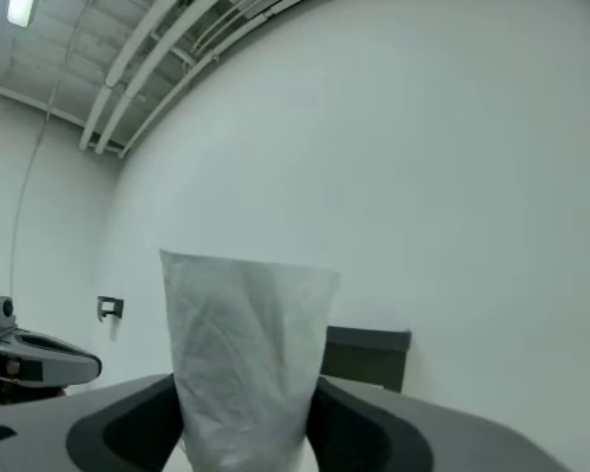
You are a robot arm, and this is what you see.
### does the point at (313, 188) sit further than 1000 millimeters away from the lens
no

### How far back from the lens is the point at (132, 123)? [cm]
174

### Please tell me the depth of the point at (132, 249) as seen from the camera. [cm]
89

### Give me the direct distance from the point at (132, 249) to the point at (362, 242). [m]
1.11

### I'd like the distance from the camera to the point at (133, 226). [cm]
99

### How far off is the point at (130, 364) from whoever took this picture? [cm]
58

